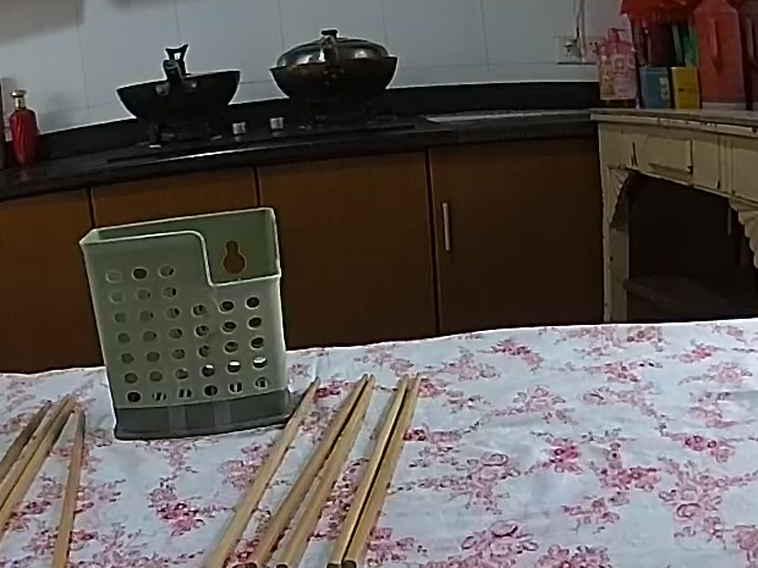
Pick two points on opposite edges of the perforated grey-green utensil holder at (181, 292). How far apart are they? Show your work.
True size: about 12.4 cm
Opposite edges: (100, 337), (280, 314)
Apparent size = sqrt((280 - 100)^2 + (337 - 314)^2) = 181 px
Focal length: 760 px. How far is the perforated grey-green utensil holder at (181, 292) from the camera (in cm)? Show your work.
Distance = focal length * true size / apparent size = 760 * 12.4 / 181 = 52.1 cm
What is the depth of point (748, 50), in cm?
165.9
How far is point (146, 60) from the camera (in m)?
2.052
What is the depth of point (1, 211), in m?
1.640
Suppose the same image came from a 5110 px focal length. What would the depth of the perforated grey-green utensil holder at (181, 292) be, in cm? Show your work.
Distance = focal length * true size / apparent size = 5110 * 12.4 / 181 = 350.1 cm
